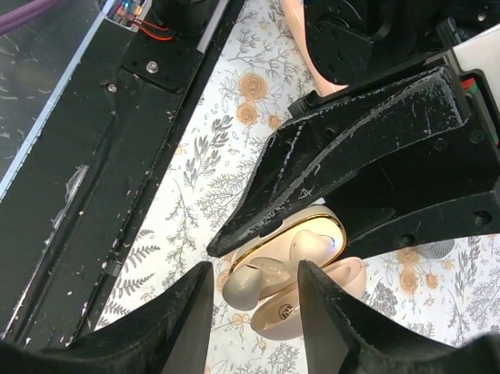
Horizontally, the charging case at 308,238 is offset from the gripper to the right.
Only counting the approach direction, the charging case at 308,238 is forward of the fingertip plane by 0.6 inches.
